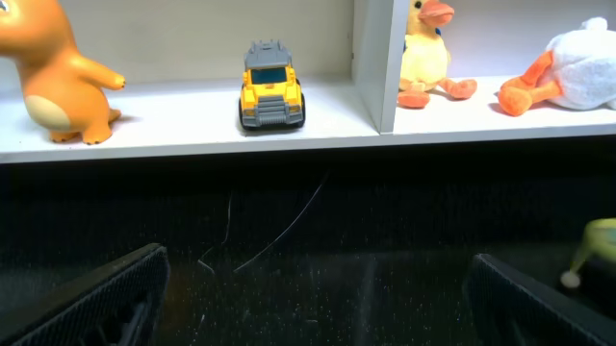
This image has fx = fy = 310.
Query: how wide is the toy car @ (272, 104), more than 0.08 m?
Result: No
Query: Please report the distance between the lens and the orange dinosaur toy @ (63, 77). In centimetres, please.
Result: The orange dinosaur toy @ (63, 77) sits about 26.3 cm away.
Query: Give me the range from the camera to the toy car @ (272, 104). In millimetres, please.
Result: It's 274 mm away.
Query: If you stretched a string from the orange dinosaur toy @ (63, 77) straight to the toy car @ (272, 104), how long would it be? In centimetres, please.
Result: I get 18.0 cm.
